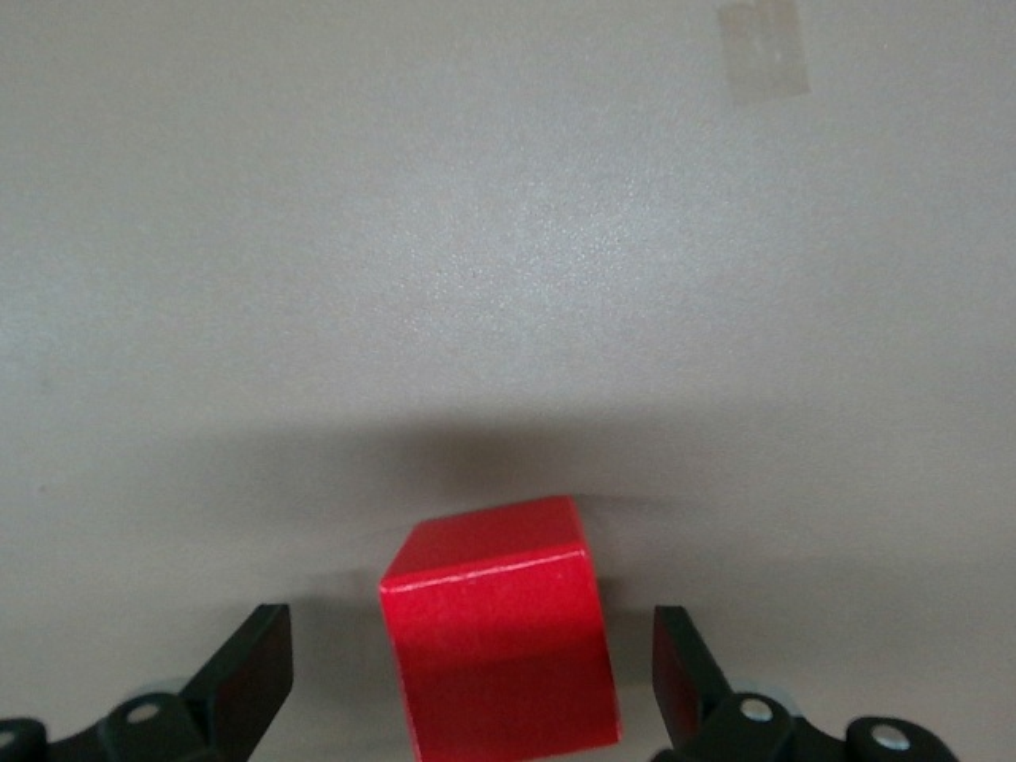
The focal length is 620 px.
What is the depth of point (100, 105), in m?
0.177
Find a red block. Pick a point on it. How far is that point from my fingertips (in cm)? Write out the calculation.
Where the fingertips would meet: at (474, 620), depth ≈ 16.4 cm
Red block: at (488, 591), depth ≈ 13.8 cm
Ahead = object depth − fingertip depth = 13.8 − 16.4 = -2.6 cm
Right of the fingertips ≈ 0.5 cm
Down from the fingertips ≈ -1.7 cm
Total distance = √(ahead² + right² + down²) = √((-2.6)² + 0.5² + (-1.7)²) = 3.1 cm
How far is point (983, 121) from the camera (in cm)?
17.7
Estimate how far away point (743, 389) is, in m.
0.183
